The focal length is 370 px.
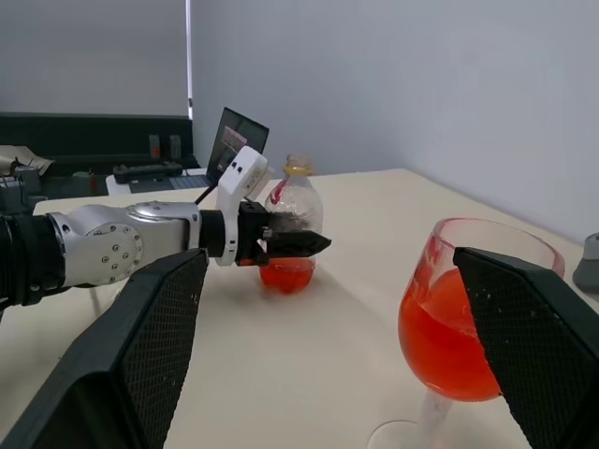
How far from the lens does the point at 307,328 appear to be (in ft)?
1.167

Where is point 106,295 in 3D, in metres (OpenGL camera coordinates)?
(-0.190, -0.072, -0.365)

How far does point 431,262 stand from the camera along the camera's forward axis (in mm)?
180

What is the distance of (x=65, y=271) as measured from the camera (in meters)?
0.269

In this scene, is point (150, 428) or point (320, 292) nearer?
point (150, 428)

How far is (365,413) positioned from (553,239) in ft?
1.649

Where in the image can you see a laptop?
(235, 137)

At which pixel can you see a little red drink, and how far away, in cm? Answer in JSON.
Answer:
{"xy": [285, 274], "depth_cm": 38.6}

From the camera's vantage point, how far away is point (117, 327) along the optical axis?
6.2 cm

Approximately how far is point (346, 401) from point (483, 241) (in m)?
0.168

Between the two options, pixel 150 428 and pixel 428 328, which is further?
pixel 428 328

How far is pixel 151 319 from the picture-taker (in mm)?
66

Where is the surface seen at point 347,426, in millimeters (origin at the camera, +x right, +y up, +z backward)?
(38, -148, -265)

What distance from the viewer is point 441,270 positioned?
17.4 centimetres

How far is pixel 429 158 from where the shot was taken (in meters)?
0.817

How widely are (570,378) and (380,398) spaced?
25.4 centimetres

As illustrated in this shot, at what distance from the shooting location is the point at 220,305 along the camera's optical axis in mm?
373

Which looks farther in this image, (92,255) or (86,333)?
(92,255)

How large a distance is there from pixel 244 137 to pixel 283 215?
66.2 centimetres
